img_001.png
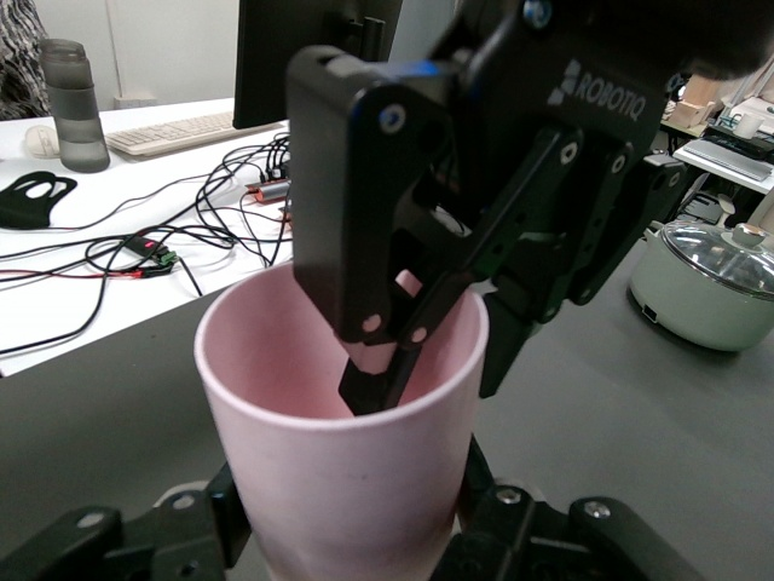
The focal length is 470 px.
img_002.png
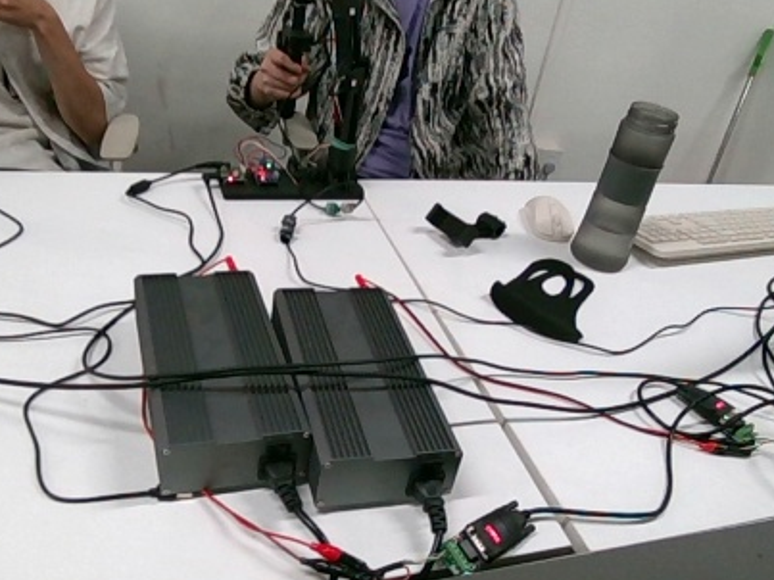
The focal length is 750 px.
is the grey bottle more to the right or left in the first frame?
left
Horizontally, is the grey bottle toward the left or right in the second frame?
right
